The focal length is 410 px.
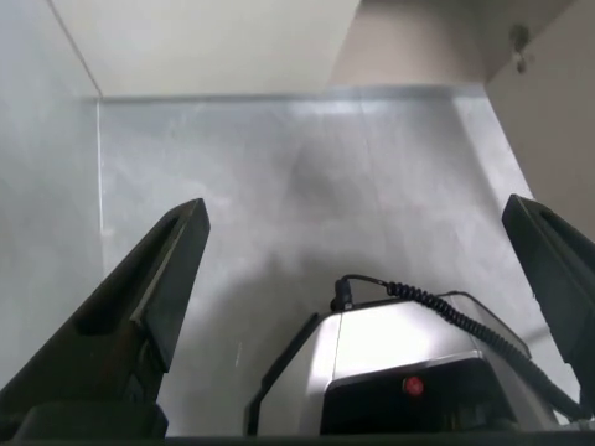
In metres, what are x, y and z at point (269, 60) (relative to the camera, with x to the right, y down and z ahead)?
(-0.045, -0.274, 0.688)

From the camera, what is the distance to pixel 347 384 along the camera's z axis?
0.55m

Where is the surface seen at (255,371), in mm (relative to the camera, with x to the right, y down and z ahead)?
(-77, 280, 767)

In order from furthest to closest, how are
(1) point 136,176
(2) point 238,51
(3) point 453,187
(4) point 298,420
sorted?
(3) point 453,187 > (1) point 136,176 > (2) point 238,51 > (4) point 298,420

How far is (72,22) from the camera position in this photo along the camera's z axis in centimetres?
56.0

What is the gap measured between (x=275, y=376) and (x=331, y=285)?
0.29 m

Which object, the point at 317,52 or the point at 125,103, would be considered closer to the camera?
the point at 317,52

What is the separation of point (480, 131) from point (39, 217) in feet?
3.06

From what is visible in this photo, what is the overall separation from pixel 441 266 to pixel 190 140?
1.978ft

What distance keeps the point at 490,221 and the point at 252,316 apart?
59.1 cm

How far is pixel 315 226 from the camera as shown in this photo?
2.808 feet

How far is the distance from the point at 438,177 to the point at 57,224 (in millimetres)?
758

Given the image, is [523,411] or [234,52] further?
[234,52]

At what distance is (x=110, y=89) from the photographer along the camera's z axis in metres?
0.71

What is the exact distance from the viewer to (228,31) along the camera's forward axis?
61.1 centimetres

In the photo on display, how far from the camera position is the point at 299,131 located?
0.90m

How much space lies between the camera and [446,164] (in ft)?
3.11

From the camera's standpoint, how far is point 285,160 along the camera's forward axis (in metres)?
0.88

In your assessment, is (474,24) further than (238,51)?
Yes

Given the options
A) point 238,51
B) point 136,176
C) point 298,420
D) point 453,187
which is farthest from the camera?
point 453,187

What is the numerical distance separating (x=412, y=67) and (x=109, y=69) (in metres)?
0.57

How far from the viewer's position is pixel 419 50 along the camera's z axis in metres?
0.85

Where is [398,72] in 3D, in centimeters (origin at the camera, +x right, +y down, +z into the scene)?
(20.8, -30.9, 82.0)
